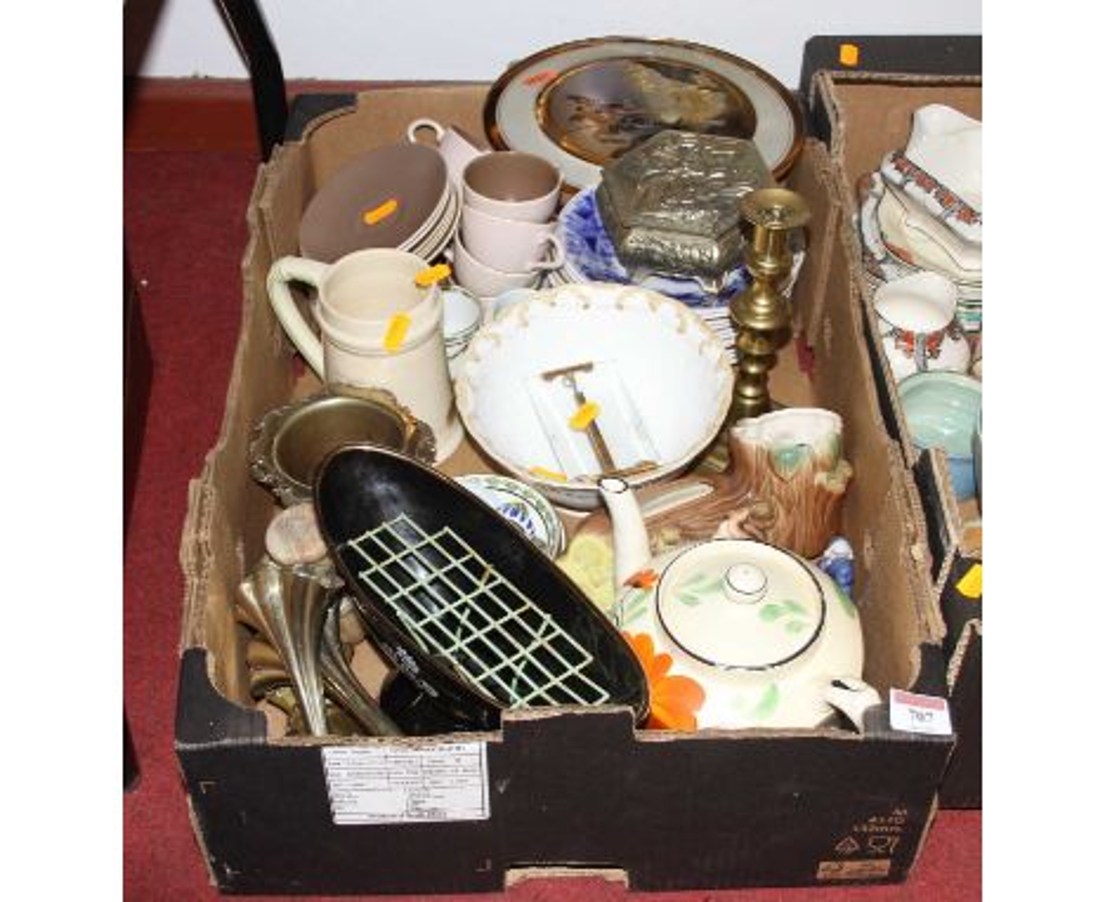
Compute the depth of the hand-painted teapot near 735,631 in camera coordinates. Answer: Its depth is about 141 centimetres.
Would the stacked plate near 610,268 be farther from the viewpoint than the spot at pixel 166,154? Answer: No
What distance is the white bowl with gold rim near 617,353 from the camera at? Answer: Somewhere near 166 centimetres.
Determine whether the spot at pixel 733,756 or the spot at pixel 352,164 is closer to the camera. Answer: The spot at pixel 733,756 is in front.
Next: depth of the oval painted plate near 636,102 minus depth of the spot at pixel 525,586. Answer: I'd say 34 centimetres.
